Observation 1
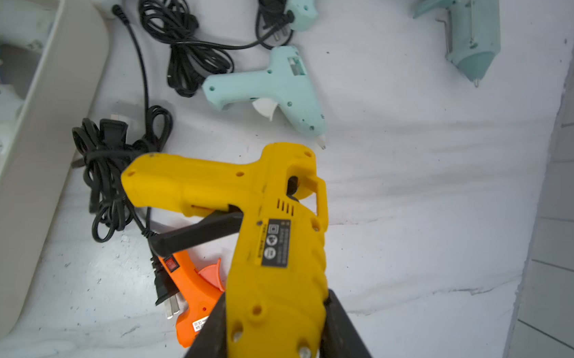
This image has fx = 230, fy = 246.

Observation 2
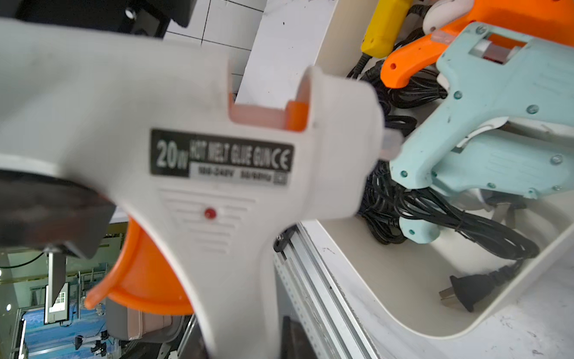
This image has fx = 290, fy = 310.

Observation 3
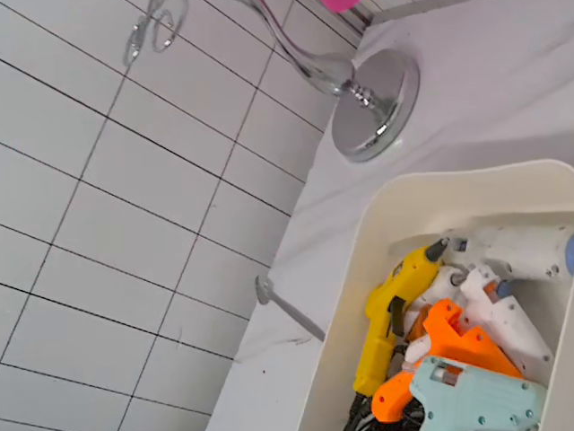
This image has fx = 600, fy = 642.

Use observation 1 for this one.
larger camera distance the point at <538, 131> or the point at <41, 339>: The point at <538, 131>
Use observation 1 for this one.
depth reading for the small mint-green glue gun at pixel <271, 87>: 9 in
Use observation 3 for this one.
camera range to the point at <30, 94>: 29 in
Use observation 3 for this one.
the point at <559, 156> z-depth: 21 in
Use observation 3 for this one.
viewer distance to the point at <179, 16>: 30 in
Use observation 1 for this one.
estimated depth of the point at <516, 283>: 12 in
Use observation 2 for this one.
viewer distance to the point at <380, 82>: 12 in
